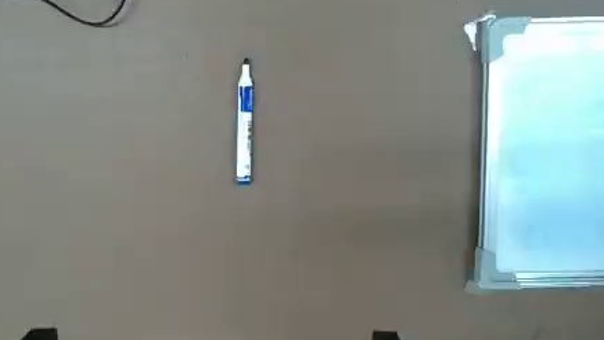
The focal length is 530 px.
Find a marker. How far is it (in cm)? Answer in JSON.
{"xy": [245, 84], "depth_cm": 57.8}
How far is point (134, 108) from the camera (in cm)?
59.1
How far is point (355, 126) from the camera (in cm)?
58.7
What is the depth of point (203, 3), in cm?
57.5
